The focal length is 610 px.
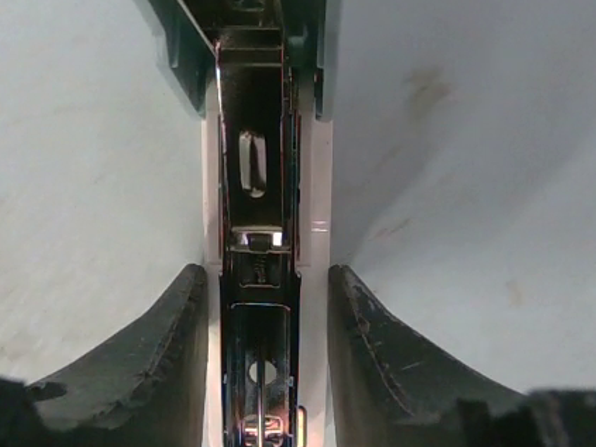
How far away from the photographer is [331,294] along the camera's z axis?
0.13m

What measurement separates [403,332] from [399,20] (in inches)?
3.00

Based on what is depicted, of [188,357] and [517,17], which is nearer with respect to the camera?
[188,357]

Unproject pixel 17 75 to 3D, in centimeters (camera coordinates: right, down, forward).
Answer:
(-6.7, -3.5, 14.0)

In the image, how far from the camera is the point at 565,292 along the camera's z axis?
0.16 m

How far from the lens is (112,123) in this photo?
0.14m

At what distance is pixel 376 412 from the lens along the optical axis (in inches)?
2.56

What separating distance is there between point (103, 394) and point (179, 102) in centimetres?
8.5

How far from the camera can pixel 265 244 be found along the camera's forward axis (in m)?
0.12

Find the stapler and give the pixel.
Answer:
[314, 237]

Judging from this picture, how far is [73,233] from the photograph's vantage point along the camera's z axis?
149mm

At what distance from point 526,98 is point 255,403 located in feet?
0.31

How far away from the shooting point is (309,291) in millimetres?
145

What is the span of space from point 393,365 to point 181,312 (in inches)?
1.67

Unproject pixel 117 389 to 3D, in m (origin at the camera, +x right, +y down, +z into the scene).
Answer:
(-0.023, 0.021, 0.076)

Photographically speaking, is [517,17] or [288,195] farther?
[517,17]

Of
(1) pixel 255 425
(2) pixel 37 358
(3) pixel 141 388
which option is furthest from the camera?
(2) pixel 37 358

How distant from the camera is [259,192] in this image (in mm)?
120
